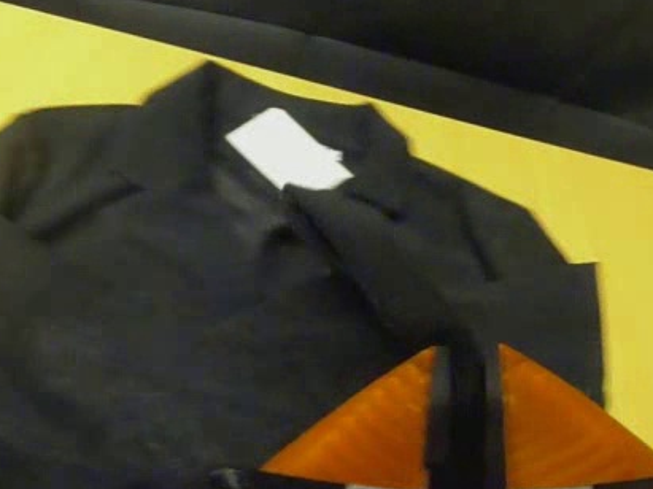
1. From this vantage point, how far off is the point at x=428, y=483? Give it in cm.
8.2 centimeters
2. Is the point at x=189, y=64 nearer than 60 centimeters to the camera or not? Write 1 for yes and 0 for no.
1
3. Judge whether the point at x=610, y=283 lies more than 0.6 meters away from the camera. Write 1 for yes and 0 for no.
0
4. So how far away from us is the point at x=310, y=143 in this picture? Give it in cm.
36.5 centimeters
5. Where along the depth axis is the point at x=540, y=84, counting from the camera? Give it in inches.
19.4 inches
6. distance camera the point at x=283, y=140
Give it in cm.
36.1 centimeters
